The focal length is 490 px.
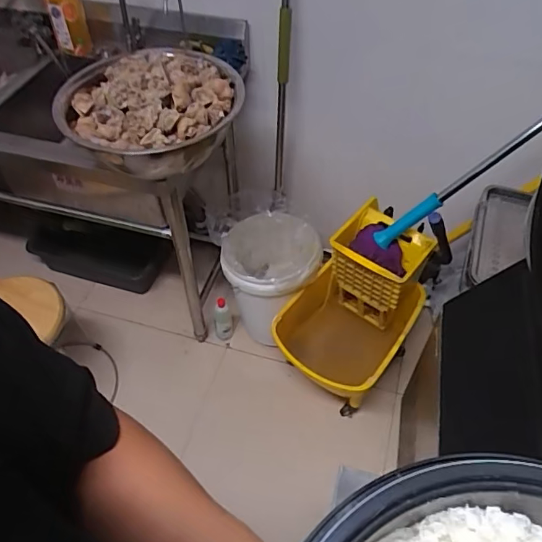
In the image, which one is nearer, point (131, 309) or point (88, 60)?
point (88, 60)

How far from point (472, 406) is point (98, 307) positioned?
137.8cm

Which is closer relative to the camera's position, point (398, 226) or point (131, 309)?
point (398, 226)

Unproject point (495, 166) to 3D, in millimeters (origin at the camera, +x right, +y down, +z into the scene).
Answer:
(613, -287, 1345)

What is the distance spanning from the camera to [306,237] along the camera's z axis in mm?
1698

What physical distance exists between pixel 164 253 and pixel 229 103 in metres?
0.95

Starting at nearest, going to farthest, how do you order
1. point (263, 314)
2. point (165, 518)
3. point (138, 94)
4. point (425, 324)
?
point (165, 518) < point (138, 94) < point (263, 314) < point (425, 324)

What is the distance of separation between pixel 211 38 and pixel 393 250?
88.7cm

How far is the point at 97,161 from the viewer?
3.666 feet

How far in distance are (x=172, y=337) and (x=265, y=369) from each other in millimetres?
376

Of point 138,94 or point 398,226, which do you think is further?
point 398,226

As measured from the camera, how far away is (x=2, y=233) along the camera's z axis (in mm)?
1881

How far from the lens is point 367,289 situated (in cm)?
144.8

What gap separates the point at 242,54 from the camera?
1.47 m

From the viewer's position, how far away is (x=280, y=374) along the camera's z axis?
1.76 metres

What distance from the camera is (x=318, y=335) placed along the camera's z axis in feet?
6.11

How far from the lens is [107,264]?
195.9 centimetres

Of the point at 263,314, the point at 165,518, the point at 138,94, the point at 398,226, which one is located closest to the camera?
the point at 165,518

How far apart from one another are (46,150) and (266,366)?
101.4 centimetres

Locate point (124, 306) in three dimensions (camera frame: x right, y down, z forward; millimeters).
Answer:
(-571, 139, 1920)

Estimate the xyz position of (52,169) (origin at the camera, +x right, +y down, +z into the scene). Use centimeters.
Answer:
(-54.9, -25.5, 123.8)

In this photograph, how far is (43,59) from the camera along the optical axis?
105.8 centimetres

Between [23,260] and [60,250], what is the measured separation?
0.14m
